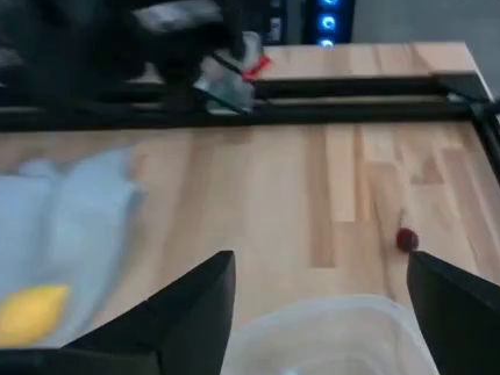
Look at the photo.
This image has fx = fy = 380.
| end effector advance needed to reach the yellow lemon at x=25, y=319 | 15.1 centimetres. |
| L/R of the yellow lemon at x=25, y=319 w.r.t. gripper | Left. |
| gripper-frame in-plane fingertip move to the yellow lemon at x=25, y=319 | Left 22.6 centimetres, down 13.6 centimetres. |
